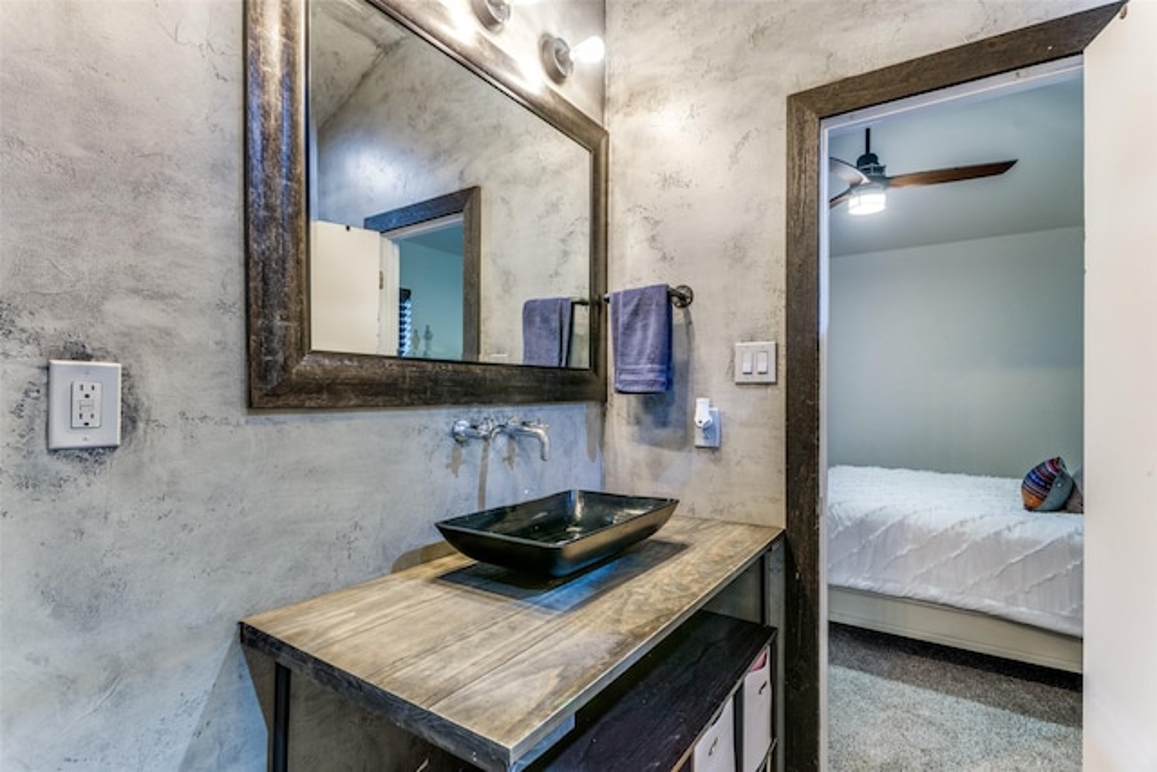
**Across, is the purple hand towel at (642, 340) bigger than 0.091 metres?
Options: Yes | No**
Yes

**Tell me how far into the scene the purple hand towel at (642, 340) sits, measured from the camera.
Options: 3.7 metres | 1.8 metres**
1.8 metres

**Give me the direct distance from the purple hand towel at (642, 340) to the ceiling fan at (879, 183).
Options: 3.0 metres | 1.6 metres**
1.6 metres

